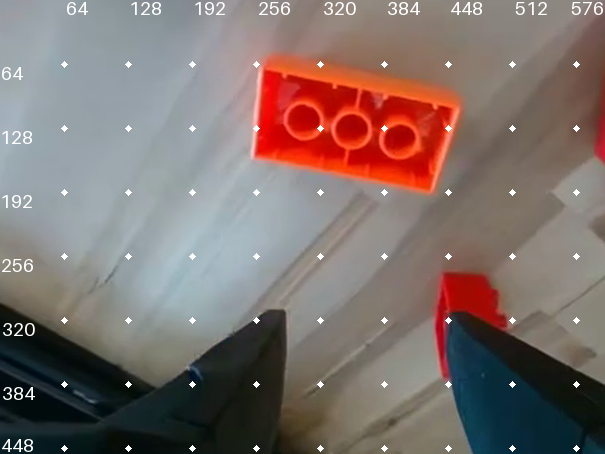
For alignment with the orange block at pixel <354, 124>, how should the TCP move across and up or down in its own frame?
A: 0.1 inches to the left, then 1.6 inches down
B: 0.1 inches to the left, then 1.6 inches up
B: 0.1 inches to the left, then 1.6 inches up
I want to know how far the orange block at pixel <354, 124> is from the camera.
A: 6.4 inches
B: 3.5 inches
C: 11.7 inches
A: 6.4 inches
